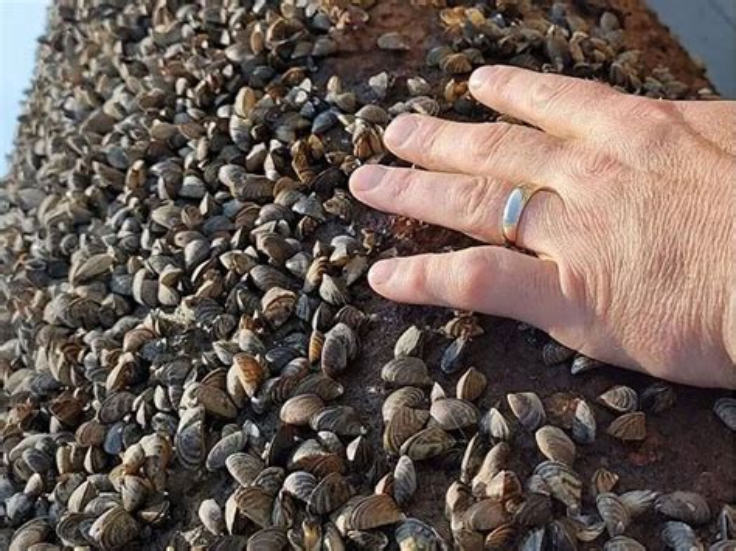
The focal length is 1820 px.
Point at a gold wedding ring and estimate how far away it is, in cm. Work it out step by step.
Position in the image: (516, 210)
Edges: (506, 244), (527, 183)
Size in pixels = √((527 - 506)² + (244 - 183)²) = 65 px
True size ≈ 2.3 cm
Distance from the camera = focal length · true size / size in pixels = 1820 · 2.3 / 65 = 64.4 cm
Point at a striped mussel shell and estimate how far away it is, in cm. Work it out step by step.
Position in the image: (191, 438)
Edges: (190, 467), (193, 408)
Size in pixels = √((193 - 190)² + (467 - 408)²) = 59 px
True size ≈ 2.1 cm
Distance from the camera = focal length · true size / size in pixels = 1820 · 2.1 / 59 = 64.8 cm
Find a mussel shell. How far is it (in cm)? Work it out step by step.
Position in the image: (374, 512)
Edges: (350, 517), (398, 508)
Size in pixels = √((398 - 350)² + (517 - 508)²) = 49 px
True size ≈ 1.6 cm
Distance from the camera = focal length · true size / size in pixels = 1820 · 1.6 / 49 = 59.4 cm
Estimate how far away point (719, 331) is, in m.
0.62
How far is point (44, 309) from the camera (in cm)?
75.9
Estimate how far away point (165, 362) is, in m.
0.68
